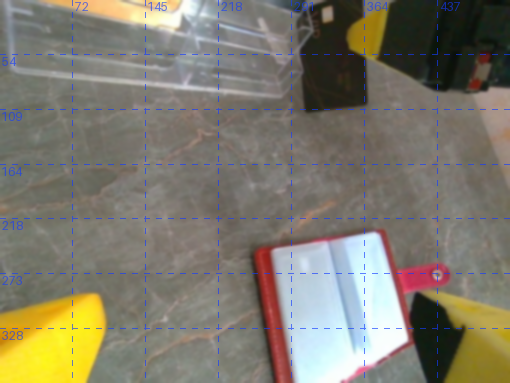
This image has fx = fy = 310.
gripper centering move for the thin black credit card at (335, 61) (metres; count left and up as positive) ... (-0.06, +0.06)
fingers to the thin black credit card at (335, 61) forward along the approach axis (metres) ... 0.20
